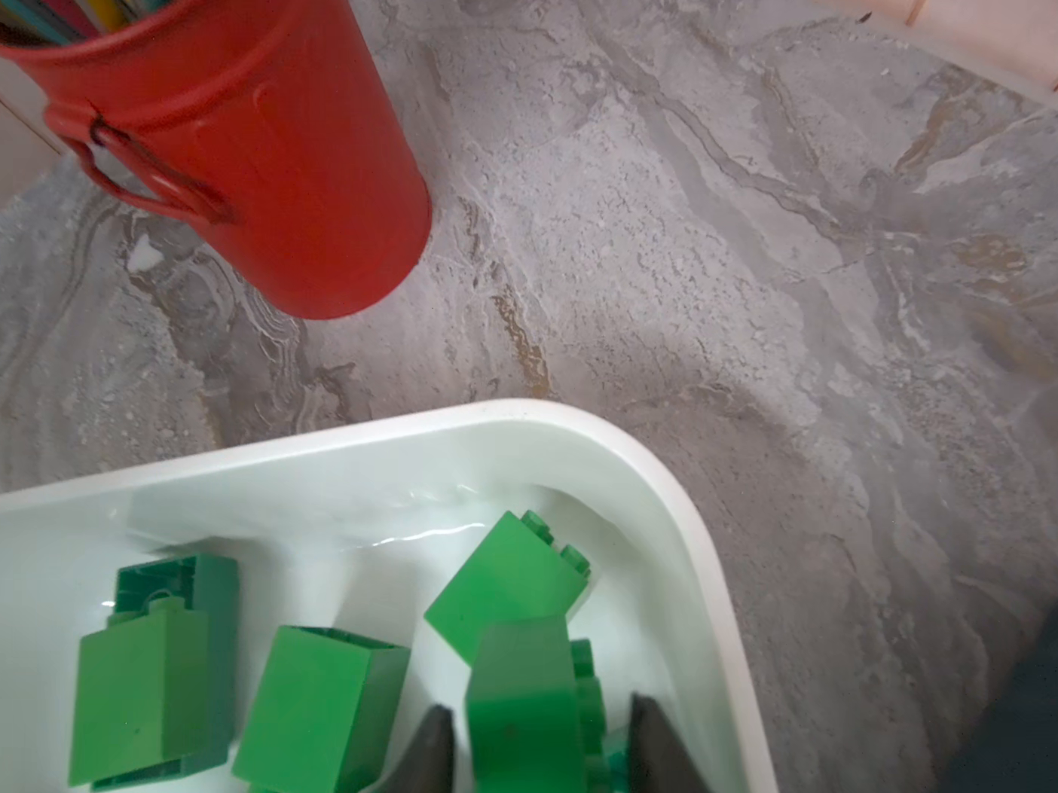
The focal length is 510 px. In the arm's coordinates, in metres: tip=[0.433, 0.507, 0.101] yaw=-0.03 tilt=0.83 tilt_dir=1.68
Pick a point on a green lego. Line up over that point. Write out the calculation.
Green lego: at (524, 727)
Going straight down, the gripper lands at: (528, 732)
Error right in the image ≈ 0.002 m
Error up in the image ≈ 0.002 m
Image right, in the arm's axes = (cos(yaw), sin(yaw)) = (cos(-0.03), sin(-0.03)) = (1.000, -0.030)
Image up, in the arm's axes = (-sin(yaw), cos(yaw)) = (0.030, 1.000)
Move = error right × image right + error up × image up = 0.002 × (1.000, -0.030) + 0.002 × (0.030, 1.000) = (0.002, 0.002) m
Target = tip + move = (0.433, 0.507) + (0.002, 0.002) = (0.435, 0.509) m
Distance to move = √(0.002² + 0.002²) = 0.003 m
Lined up already (within 0.02 m)? 0.003 < 0.02, so yes
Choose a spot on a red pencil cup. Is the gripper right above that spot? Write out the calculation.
Red pencil cup: at (252, 157)
Going straight down, the gripper lands at: (528, 732)
Error right in the image ≈ -0.083 m
Error up in the image ≈ 0.145 m
Image right, in the arm's axes = (cos(yaw), sin(yaw)) = (cos(-0.03), sin(-0.03)) = (1.000, -0.030)
Image up, in the arm's axes = (-sin(yaw), cos(yaw)) = (0.030, 1.000)
Move = error right × image right + error up × image up = -0.083 × (1.000, -0.030) + 0.145 × (0.030, 1.000) = (-0.079, 0.147) m
Target = tip + move = (0.433, 0.507) + (-0.079, 0.147) = (0.354, 0.654) m
Distance to move = √((-0.079)² + 0.147²) = 0.167 m
Lined up (within 0.02 m)? 0.167 ≥ 0.02, so no
